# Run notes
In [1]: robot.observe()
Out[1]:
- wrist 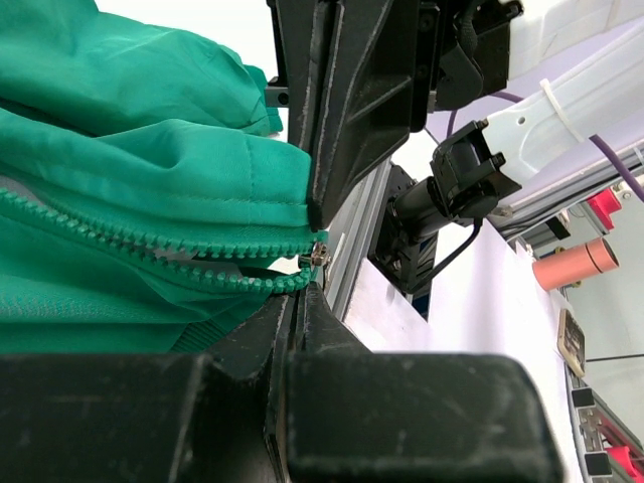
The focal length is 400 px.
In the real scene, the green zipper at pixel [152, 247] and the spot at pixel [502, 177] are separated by 37 cm, point to point.
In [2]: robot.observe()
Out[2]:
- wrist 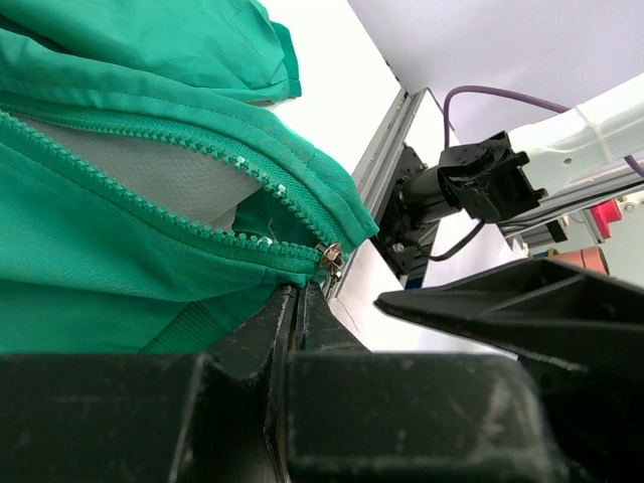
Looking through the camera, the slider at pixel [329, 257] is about 14 cm away.
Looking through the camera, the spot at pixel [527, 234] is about 102 cm away.
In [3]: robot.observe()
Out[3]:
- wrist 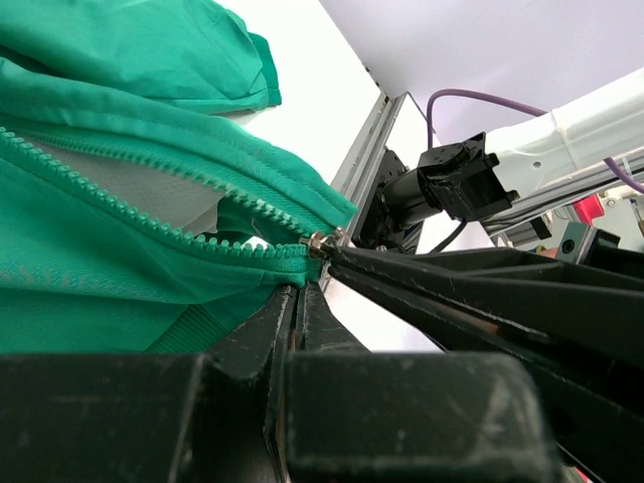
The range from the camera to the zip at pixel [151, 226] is 13 cm.
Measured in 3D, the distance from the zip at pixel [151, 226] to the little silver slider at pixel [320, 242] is 6 cm.
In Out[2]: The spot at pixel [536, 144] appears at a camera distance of 37 cm.
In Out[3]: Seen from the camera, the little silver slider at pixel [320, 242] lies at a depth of 14 cm.
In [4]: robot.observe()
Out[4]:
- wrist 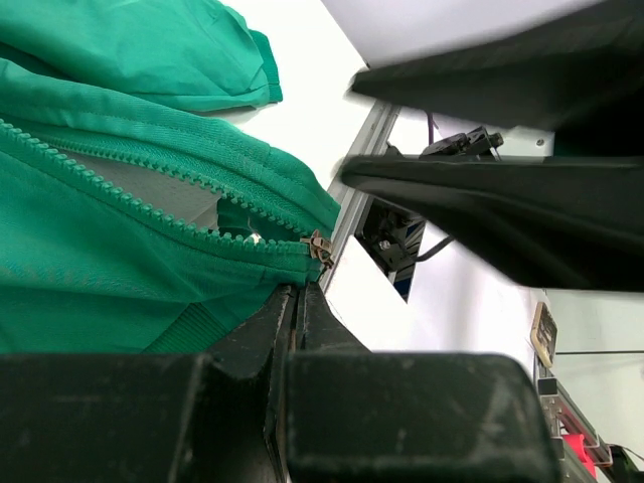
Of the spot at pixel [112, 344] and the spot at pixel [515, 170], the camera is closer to the spot at pixel [515, 170].
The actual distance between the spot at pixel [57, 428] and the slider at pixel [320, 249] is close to 11 cm.
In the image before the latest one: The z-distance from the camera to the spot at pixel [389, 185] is 49 cm.
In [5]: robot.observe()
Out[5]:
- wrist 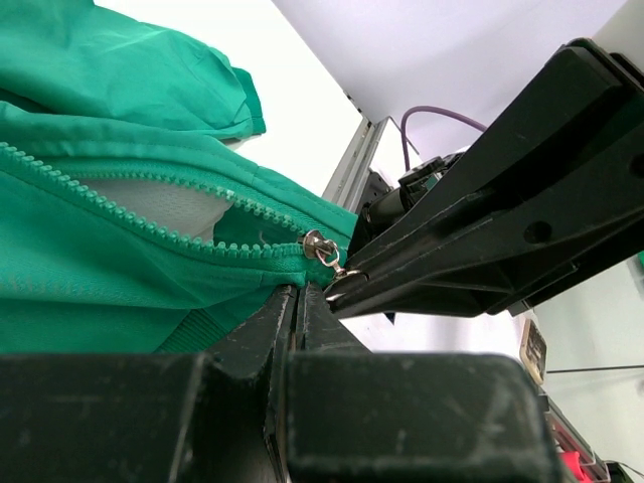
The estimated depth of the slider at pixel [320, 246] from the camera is 15 cm.
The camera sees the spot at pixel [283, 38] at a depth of 57 cm.
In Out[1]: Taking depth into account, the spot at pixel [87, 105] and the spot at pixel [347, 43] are 18 cm apart.
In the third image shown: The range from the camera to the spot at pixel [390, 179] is 54 cm.
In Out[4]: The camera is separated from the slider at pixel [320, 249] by 13 cm.
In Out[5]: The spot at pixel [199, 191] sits 15 cm from the camera.
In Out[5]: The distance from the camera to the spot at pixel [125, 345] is 18 cm.
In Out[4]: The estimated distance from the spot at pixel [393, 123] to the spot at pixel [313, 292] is 55 cm.
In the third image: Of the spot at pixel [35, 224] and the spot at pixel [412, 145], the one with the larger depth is the spot at pixel [412, 145].
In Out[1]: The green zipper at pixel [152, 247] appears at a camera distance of 12 cm.
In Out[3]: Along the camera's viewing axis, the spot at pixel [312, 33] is 53 cm out.
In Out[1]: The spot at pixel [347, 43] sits 12 cm from the camera.
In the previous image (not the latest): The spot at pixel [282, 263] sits 13 cm from the camera.
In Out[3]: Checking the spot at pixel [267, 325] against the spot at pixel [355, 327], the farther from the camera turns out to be the spot at pixel [355, 327].
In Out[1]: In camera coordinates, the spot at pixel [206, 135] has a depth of 12 cm.
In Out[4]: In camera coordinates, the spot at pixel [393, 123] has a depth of 62 cm.
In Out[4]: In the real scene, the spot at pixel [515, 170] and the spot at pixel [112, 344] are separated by 16 cm, point to point.
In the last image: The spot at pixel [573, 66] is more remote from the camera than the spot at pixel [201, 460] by 8 cm.
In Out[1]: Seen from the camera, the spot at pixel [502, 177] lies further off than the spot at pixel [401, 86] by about 24 cm.
